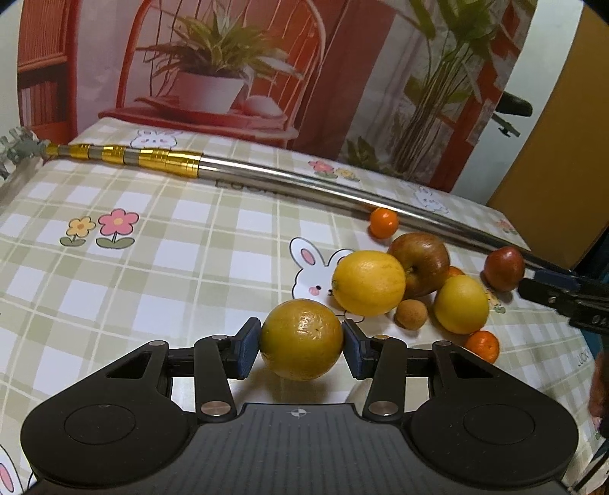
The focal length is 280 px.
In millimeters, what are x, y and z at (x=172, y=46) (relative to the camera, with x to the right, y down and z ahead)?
(-248, -414, 409)

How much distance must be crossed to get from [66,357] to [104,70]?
0.587 metres

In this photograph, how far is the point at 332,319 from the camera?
137mm

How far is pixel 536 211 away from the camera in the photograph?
52.0 cm

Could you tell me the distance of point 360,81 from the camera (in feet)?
1.738

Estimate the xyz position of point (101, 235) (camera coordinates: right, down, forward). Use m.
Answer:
(-0.178, -0.018, 0.212)

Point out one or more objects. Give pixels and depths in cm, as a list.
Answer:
- long metal pole (305, 179): 32.4 cm
- brown apple (420, 263): 24.0 cm
- small brown fruit (410, 313): 23.1 cm
- tangerine (482, 345): 21.5 cm
- orange (302, 340): 12.5 cm

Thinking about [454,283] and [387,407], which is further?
[454,283]

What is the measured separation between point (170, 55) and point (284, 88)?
255mm

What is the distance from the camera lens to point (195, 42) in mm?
415

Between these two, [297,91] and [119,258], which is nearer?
[119,258]

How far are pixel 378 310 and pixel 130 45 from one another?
0.636m

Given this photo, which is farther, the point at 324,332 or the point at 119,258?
the point at 119,258

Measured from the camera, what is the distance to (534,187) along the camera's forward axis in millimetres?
508

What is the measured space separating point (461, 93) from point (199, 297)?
0.743 meters

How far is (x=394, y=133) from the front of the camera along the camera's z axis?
631 millimetres

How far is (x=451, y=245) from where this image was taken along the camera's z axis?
1.233 ft

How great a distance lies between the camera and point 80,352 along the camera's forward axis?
0.464 feet
